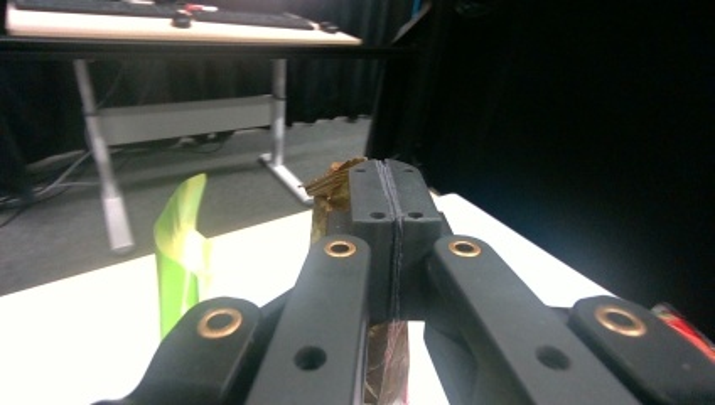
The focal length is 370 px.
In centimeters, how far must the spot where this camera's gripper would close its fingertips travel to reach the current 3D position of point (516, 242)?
47.4

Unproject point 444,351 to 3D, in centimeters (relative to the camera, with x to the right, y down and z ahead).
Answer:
(1.8, 3.1, 7.7)

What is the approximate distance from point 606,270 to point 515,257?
55.8 centimetres

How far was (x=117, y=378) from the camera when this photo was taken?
28.1cm

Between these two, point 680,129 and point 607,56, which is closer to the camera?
point 680,129

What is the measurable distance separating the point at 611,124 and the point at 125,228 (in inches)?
61.30

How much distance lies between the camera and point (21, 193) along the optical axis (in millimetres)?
1295

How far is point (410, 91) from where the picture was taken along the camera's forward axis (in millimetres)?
1364

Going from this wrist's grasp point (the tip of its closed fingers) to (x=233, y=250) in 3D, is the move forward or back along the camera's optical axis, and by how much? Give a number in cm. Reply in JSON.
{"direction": "forward", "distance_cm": 33.4}

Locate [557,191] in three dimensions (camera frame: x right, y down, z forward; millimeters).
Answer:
(543, -31, 991)

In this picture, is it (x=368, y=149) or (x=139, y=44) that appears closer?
(x=139, y=44)

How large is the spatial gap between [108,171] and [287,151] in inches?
37.18

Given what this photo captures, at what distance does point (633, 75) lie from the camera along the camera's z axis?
803 mm

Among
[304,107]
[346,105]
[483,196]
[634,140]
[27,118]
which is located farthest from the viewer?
[346,105]

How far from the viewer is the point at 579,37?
897 mm

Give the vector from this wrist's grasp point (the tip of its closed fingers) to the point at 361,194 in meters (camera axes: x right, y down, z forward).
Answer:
(-0.004, 0.003, -0.009)

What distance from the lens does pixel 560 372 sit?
0.157 feet

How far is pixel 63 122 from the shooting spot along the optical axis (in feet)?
5.33

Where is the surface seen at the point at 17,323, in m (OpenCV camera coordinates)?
(-0.296, 0.105, 0.317)

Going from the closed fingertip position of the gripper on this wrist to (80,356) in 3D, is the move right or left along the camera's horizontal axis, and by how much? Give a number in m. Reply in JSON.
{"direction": "left", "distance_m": 0.228}

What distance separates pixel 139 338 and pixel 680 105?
0.99 m

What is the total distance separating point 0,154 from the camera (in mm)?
1185

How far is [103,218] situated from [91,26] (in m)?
0.79

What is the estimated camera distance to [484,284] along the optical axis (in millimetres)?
66

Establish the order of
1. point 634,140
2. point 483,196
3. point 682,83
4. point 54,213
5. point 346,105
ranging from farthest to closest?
point 346,105, point 54,213, point 483,196, point 634,140, point 682,83

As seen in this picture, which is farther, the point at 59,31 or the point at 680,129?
the point at 59,31

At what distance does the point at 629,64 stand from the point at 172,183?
5.674ft
